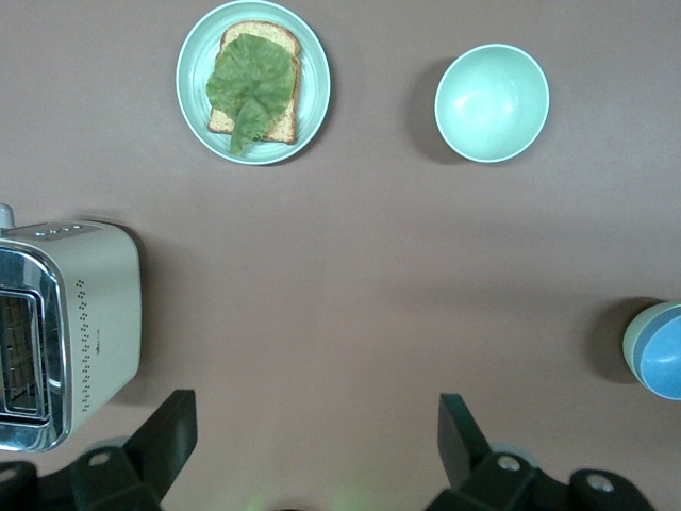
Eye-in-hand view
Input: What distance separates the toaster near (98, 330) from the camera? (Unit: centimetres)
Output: 50.1 centimetres
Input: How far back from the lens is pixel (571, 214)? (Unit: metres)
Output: 0.566 metres
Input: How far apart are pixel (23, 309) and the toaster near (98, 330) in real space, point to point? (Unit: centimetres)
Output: 7.9 centimetres
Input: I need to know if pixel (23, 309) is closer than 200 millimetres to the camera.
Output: no
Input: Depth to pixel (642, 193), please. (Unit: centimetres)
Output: 55.6 centimetres
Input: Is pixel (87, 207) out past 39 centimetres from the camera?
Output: yes
